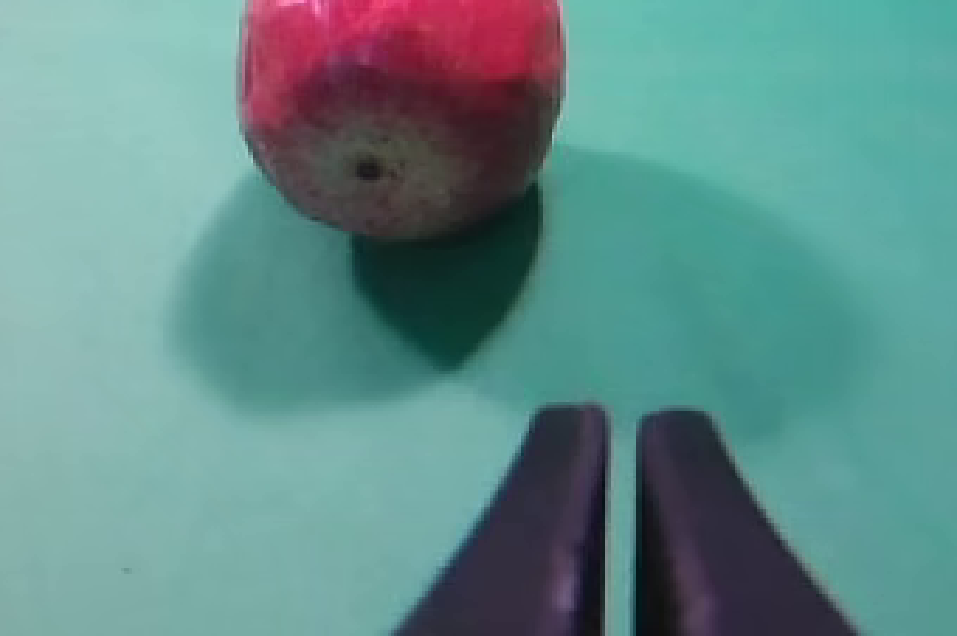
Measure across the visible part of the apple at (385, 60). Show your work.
Real size ≈ 7.0 cm
Edge pixels: (243, 60), (561, 60)
Size in the image = 561 - 243 = 318 px
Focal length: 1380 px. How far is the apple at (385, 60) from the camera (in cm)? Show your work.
Distance = focal length * real size / size in the image = 1380 * 7.0 / 318 = 30.4 cm
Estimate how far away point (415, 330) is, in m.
0.320
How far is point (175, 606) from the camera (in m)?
0.266
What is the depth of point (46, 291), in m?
0.332
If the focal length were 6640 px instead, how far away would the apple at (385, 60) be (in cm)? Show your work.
Distance = focal length * real size / size in the image = 6640 * 7.0 / 318 = 146.2 cm
